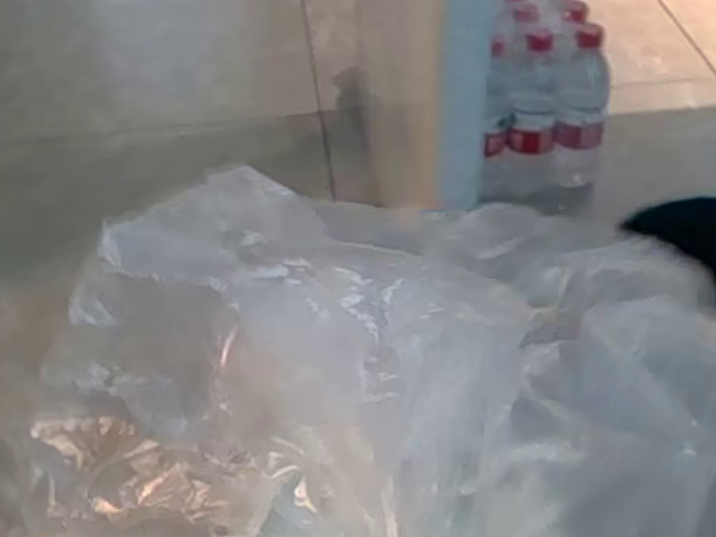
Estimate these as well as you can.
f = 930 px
**Distance from the spot at (85,81) to the spot at (316,108), in feet?**
1.3 feet

**Estimate the distance between the camera and the spot at (85,81). In feet, please.**
5.1 feet

**i need the depth for the spot at (42,119)
In feet, please.**
4.8 feet

